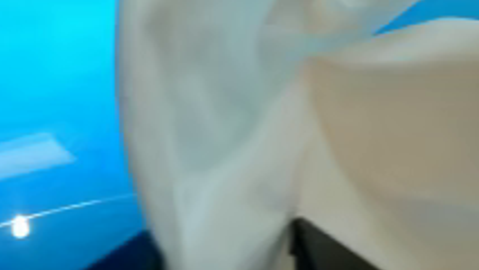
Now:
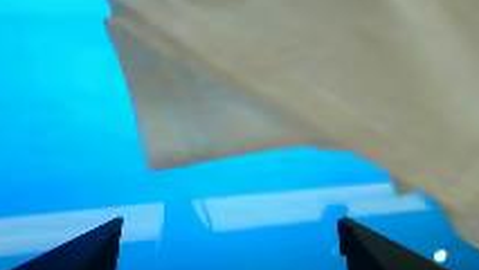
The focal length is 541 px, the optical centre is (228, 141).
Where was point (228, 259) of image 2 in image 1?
out of view
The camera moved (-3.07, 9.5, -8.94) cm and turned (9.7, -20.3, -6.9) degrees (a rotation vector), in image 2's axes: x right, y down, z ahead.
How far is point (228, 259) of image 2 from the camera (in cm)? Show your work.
Same point in image 1: out of view, so can't triangulate
Estimated depth ≈ 32.5 cm
